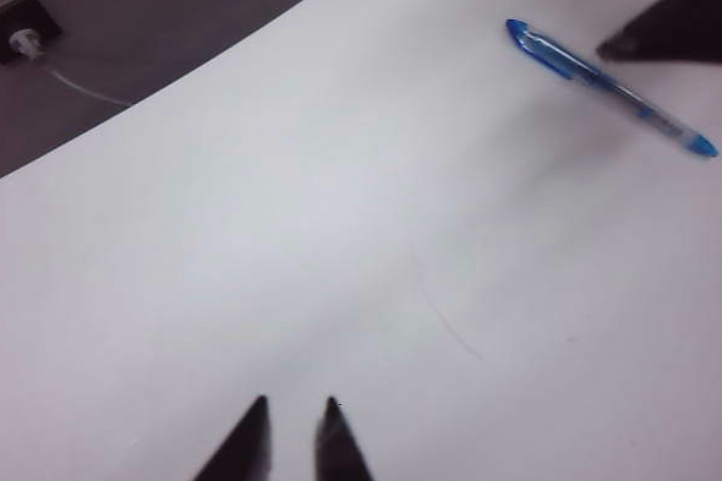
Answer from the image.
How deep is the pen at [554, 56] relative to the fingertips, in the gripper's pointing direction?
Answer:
29.4 centimetres.
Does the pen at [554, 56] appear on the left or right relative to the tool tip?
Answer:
Right.
